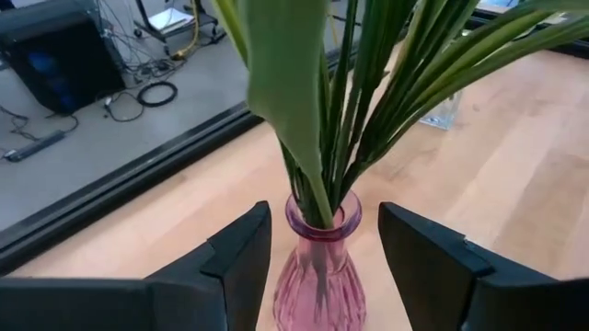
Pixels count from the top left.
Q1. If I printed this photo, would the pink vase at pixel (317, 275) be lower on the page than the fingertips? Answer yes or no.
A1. Yes.

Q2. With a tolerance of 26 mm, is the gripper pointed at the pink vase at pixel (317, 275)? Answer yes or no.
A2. No.

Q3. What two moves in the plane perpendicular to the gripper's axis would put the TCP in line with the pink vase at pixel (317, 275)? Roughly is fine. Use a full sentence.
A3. In gripper coordinates, pointing the fingers straight at the pink vase at pixel (317, 275) calls for a shift of 1 mm to the right and 57 mm down.

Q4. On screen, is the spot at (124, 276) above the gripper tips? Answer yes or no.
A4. No.

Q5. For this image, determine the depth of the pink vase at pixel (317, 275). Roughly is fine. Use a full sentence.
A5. The camera's distance to the pink vase at pixel (317, 275) comes out to 165 mm.

